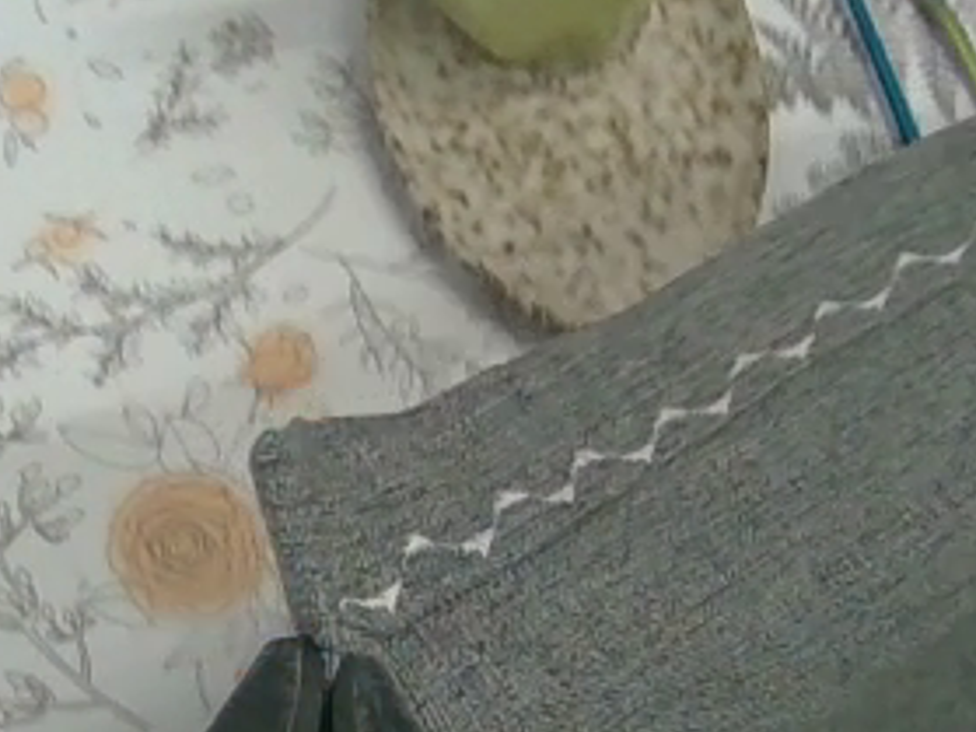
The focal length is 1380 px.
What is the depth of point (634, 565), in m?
0.177
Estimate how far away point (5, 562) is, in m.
0.337
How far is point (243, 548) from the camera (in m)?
0.344
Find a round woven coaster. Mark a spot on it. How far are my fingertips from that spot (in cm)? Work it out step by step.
Where the fingertips would meet: pixel (327, 679), depth ≈ 14.9 cm
Round woven coaster: pixel (582, 183), depth ≈ 38.1 cm
Ahead = object depth - fingertip depth = 38.1 - 14.9 = 23.2 cm
Right of the fingertips ≈ 6.9 cm
Down from the fingertips ≈ -10.9 cm
Distance = √(ahead² + right² + down²) = √(23.2² + 6.9² + (-10.9)²) = 26.5 cm
